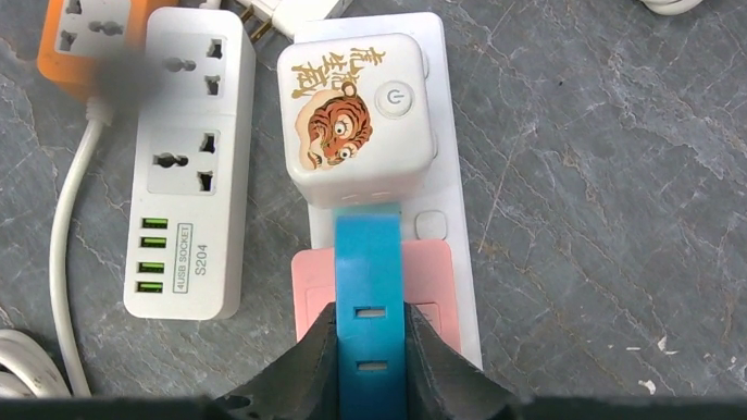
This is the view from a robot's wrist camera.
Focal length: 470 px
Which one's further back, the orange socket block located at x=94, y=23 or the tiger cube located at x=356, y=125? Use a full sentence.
Seen from the camera, of the orange socket block located at x=94, y=23 and the tiger cube located at x=356, y=125 the further one is the orange socket block.
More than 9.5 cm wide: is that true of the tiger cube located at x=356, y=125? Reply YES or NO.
NO
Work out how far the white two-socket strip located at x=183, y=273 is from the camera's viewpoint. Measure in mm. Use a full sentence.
The distance between the lens and the white two-socket strip located at x=183, y=273 is 227 mm.
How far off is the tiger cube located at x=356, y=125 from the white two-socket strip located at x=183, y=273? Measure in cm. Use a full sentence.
The straight-line distance between the white two-socket strip located at x=183, y=273 and the tiger cube located at x=356, y=125 is 11.5 cm.
